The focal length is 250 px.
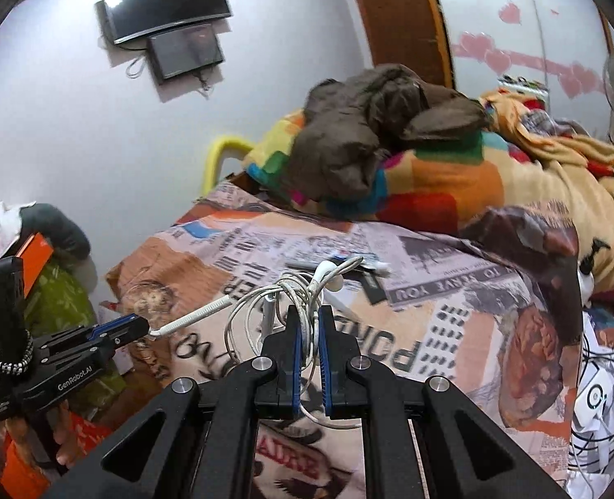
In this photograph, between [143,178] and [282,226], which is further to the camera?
[143,178]

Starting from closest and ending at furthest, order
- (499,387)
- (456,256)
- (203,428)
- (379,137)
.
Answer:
1. (203,428)
2. (499,387)
3. (456,256)
4. (379,137)

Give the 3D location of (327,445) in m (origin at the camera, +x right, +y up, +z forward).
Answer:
(0.022, -0.202, 0.204)

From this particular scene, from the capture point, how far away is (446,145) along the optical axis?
1.404 feet

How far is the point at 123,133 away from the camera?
34.79 inches

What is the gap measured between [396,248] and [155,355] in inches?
19.22

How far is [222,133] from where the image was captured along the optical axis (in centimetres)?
131.3

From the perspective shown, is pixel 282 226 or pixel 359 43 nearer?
pixel 282 226

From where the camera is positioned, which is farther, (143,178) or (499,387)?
(143,178)

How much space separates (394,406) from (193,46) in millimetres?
1515

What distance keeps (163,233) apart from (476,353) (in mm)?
678

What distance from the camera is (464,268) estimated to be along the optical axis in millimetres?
319

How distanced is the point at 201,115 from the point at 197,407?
1.478 meters

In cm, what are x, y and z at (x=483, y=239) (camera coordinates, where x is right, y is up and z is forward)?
(30.7, 1.9, 36.4)

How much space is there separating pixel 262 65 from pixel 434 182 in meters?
1.531

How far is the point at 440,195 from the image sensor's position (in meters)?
0.418

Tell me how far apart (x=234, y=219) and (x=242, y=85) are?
1191mm

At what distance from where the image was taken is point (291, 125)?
0.792 meters

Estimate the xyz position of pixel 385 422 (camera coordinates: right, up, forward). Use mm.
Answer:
(21, -45, 53)

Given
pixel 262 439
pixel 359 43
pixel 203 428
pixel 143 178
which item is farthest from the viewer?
pixel 359 43

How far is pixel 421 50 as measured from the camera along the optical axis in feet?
5.688

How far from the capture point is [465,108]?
0.393m

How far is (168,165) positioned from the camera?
1.129 metres
